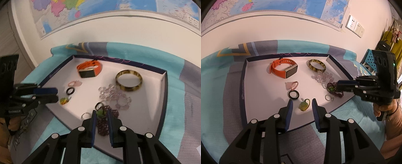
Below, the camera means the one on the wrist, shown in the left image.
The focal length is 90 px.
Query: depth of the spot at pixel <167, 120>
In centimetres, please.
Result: ~10.4 centimetres.
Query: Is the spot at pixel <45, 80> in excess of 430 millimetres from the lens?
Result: No.
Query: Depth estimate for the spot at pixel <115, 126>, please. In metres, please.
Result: ~0.079 metres.
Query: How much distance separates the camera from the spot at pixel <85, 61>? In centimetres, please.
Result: ~25.2 centimetres.
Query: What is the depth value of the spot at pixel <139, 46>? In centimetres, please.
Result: ~22.1 centimetres.
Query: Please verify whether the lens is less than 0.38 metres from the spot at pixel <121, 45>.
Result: Yes.
